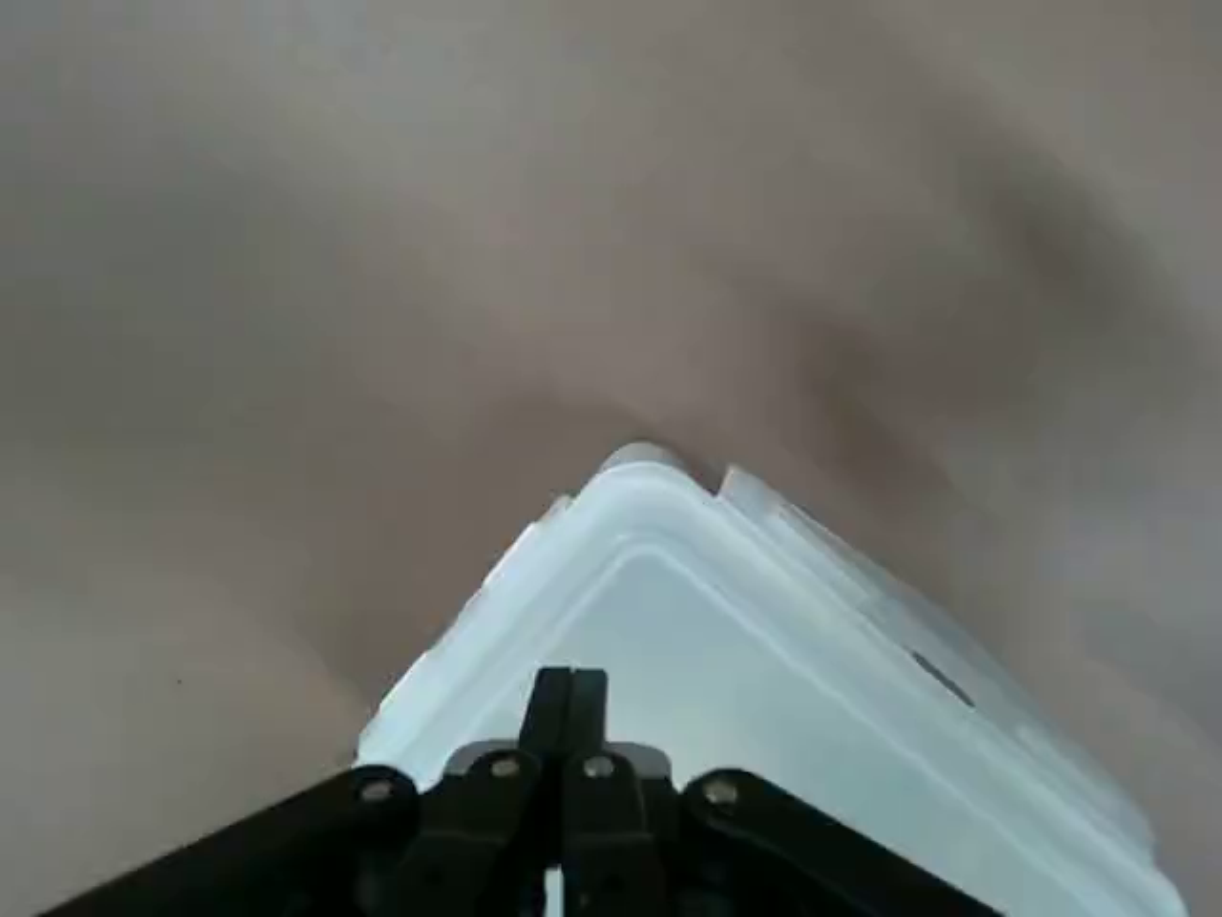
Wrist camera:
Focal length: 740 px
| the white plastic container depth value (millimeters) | 181 |
